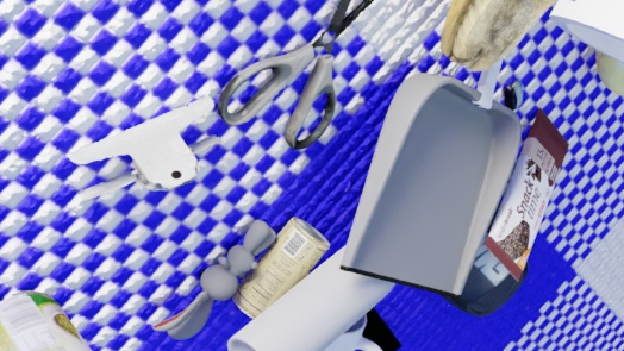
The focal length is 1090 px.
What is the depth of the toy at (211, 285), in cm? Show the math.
Opposite edges: (272, 228), (168, 336)
Real size: about 11.3 cm
Size in pixels = sqrt((272 - 168)^2 + (336 - 228)^2) = 150 px
Depth = focal length * real size / size in pixels = 1090 * 11.3 / 150 = 82.1 cm
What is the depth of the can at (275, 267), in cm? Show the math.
Opposite edges: (315, 227), (247, 316)
Real size: about 8.8 cm
Size in pixels = sqrt((315 - 247)^2 + (316 - 227)^2) = 112 px
Depth = focal length * real size / size in pixels = 1090 * 8.8 / 112 = 85.6 cm
